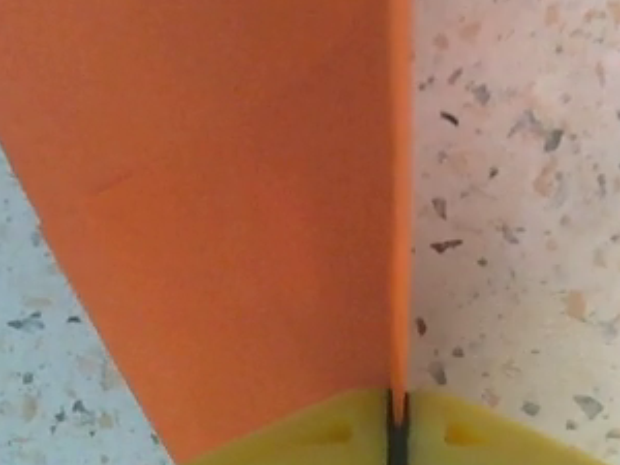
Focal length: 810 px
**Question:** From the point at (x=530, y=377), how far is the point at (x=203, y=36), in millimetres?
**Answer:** Looks like 67 millimetres.

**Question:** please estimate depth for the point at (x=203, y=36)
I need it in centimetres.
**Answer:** Looks like 11.8 centimetres.

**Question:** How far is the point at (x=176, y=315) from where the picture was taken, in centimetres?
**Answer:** I'd say 12.5 centimetres.

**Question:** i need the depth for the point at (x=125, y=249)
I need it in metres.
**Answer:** 0.127 metres.

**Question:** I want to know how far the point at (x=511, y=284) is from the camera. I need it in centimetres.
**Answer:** Roughly 11.1 centimetres from the viewpoint.

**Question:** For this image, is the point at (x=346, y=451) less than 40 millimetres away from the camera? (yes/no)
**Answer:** no

